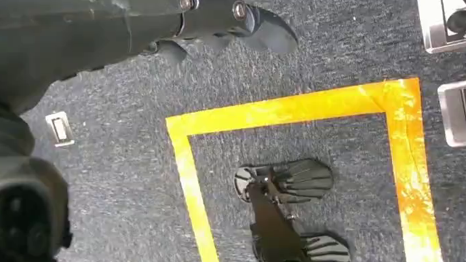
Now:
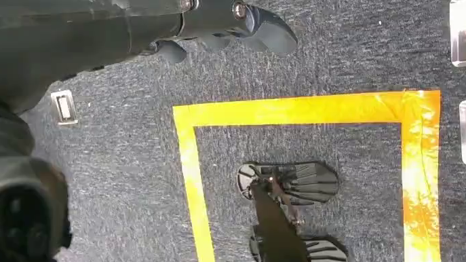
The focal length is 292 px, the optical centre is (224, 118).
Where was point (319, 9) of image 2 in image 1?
[296, 11]
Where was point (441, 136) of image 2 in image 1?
[424, 121]
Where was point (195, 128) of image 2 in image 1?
[188, 137]
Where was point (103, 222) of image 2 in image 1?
[106, 241]
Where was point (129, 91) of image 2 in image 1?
[122, 107]
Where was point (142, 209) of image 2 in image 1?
[144, 223]
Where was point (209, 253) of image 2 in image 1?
[214, 261]
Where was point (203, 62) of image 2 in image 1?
[191, 71]
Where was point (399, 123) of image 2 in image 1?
[383, 113]
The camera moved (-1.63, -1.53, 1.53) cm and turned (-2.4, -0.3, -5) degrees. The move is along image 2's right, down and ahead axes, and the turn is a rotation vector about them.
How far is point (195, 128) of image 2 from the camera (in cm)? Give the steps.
In image 1: (188, 137)
Lens distortion: small
Without the rotation = (188, 137) rotated by (2.4, 0.3, 5) degrees = (189, 122)
Disparity in x = 189 - 195 = -6 px, too small to triangulate
Estimated depth ≈ 74.2 cm
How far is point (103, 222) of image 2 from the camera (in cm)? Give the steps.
In image 1: (106, 241)
Lens distortion: small
Without the rotation = (106, 241) rotated by (2.4, 0.3, 5) degrees = (100, 216)
Disparity in y = 216 - 222 = -6 px, too small to triangulate
Estimated depth ≈ 100.0 cm
